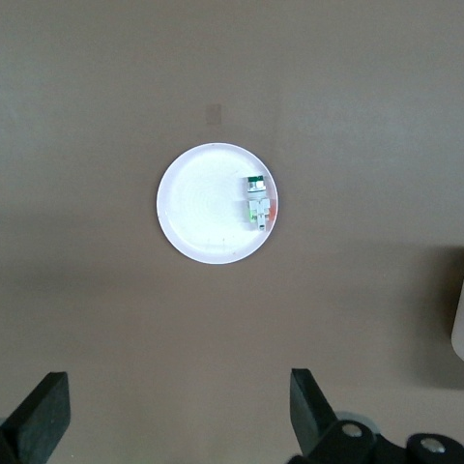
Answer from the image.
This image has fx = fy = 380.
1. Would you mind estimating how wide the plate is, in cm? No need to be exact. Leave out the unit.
18
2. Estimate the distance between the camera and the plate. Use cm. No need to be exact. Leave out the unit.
58
